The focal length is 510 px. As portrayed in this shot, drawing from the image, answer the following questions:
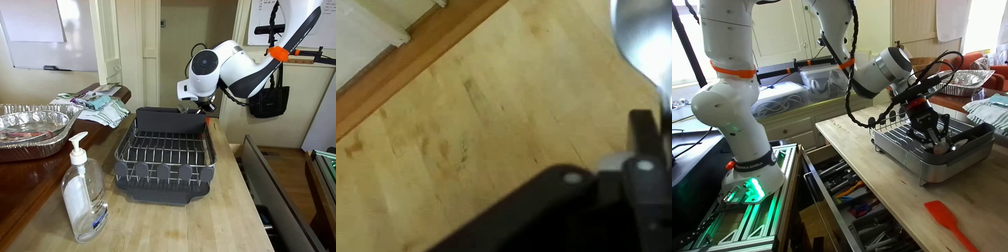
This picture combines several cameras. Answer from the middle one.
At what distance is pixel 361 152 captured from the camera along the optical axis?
0.498 metres

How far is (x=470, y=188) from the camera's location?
1.366ft

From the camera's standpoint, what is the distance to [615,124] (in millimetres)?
366

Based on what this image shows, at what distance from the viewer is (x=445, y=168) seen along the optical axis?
438mm

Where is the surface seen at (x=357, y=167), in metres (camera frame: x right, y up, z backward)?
(-0.133, -0.037, -0.494)

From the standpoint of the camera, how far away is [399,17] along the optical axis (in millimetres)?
1917

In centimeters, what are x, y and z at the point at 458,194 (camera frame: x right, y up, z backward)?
(-3.5, -5.4, -42.1)

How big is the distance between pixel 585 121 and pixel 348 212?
0.769 feet

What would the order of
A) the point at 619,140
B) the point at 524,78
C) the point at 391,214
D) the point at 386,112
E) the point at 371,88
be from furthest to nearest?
the point at 371,88
the point at 386,112
the point at 391,214
the point at 524,78
the point at 619,140

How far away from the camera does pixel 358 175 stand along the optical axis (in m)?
0.490

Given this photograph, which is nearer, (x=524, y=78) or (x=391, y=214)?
(x=524, y=78)

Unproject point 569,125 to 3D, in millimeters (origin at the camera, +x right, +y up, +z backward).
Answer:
(51, 1, -386)

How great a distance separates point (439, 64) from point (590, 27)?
15.3 centimetres

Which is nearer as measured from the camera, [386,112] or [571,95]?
[571,95]

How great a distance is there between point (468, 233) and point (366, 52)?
194.4cm

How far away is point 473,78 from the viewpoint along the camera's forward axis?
456 mm

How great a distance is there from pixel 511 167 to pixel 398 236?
11.4 centimetres

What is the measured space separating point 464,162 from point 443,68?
10.1 cm

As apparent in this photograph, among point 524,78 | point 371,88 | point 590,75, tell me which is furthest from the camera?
point 371,88

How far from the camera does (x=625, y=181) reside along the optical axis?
12.0 centimetres

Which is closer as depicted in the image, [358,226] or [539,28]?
[539,28]

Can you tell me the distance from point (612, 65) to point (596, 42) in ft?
0.086

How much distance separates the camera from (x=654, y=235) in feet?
0.301
